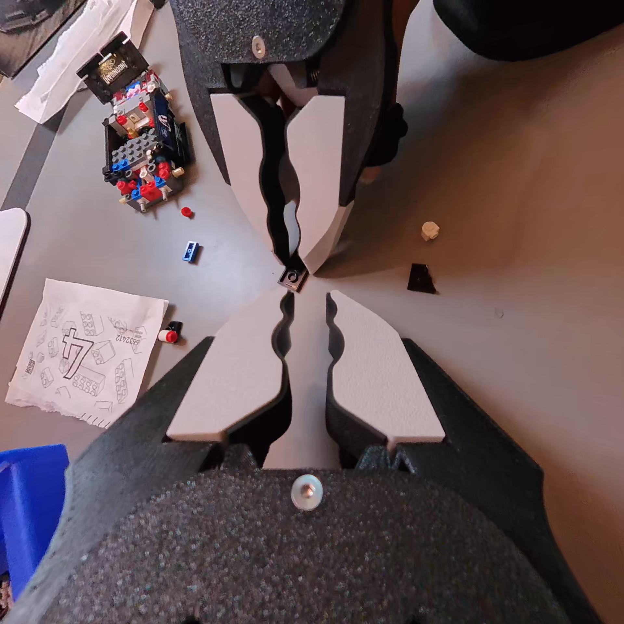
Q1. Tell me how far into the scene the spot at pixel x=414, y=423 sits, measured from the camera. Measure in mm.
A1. 66 millimeters

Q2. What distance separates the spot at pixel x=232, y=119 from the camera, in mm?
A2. 122 millimeters

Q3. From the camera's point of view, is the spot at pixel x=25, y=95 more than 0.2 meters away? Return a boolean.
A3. true

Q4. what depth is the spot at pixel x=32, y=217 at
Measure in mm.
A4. 282 millimeters

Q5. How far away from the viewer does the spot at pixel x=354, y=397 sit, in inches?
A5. 2.8 inches

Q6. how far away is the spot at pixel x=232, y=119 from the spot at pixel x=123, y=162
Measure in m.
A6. 0.159 meters

